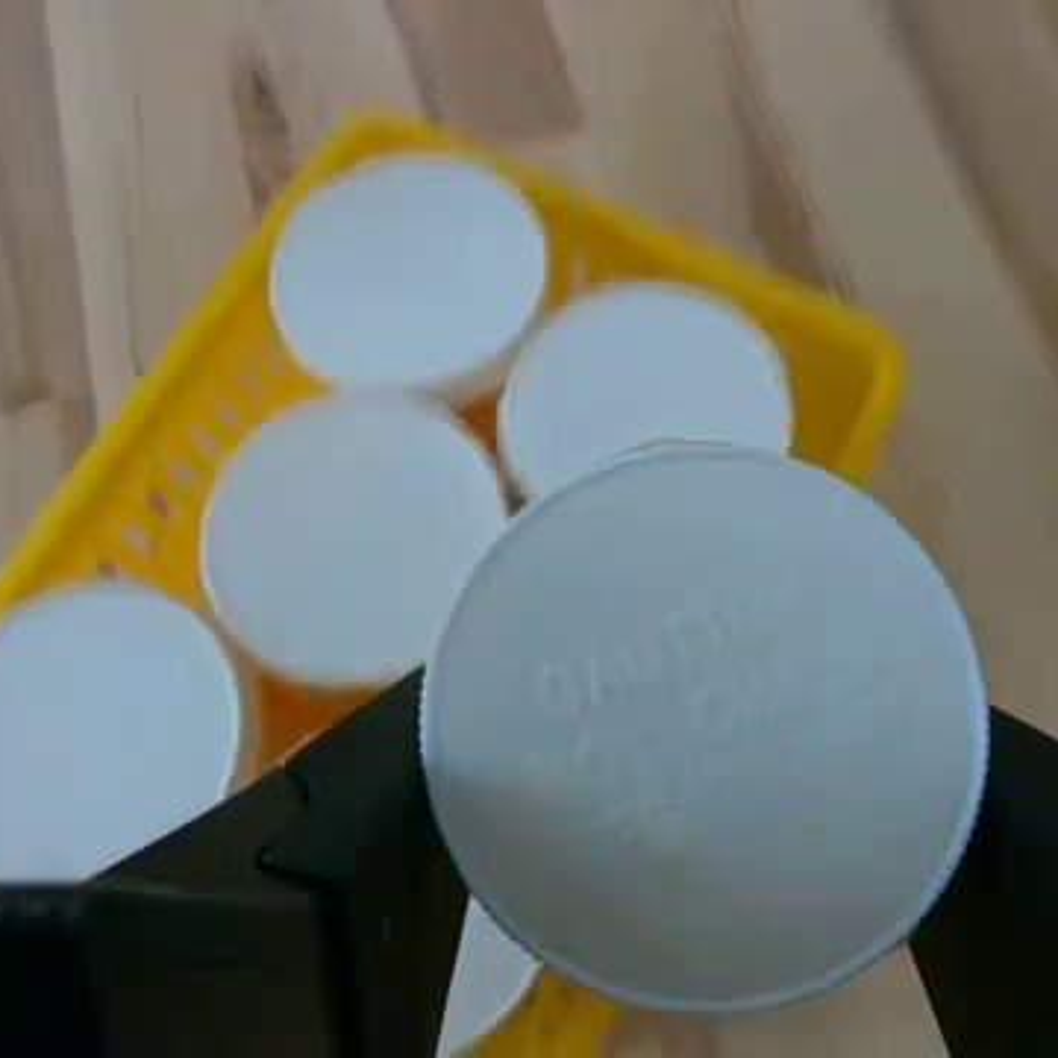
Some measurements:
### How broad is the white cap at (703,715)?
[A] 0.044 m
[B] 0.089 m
A

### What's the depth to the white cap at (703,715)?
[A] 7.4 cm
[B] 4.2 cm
A

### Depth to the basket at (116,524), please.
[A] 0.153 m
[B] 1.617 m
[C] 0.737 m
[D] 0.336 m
A

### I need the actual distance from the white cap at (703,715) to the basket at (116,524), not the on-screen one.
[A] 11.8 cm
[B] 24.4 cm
A

